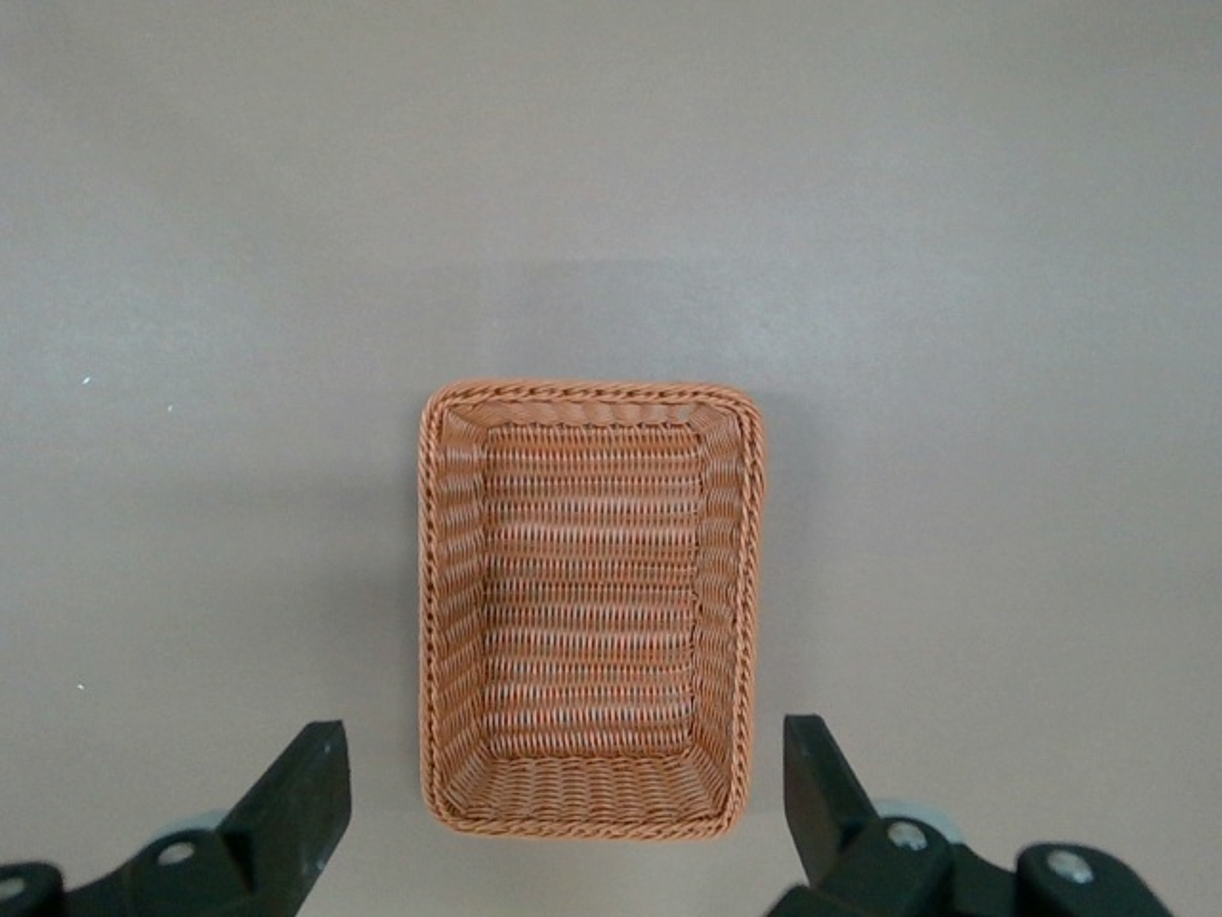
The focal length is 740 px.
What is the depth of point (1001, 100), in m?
0.552
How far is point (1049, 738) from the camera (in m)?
0.597
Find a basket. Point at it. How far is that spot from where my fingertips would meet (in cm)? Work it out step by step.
Where the fingertips would meet: pixel (566, 730), depth ≈ 16.4 cm
Basket: pixel (592, 507), depth ≈ 58.3 cm
Ahead = object depth − fingertip depth = 58.3 − 16.4 = 41.9 cm
Right of the fingertips ≈ -0.7 cm
Down from the fingertips ≈ -2.4 cm
Straight-line distance = √(ahead² + right² + down²) = √(41.9² + (-0.7)² + (-2.4)²) = 42.0 cm
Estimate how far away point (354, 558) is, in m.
0.593
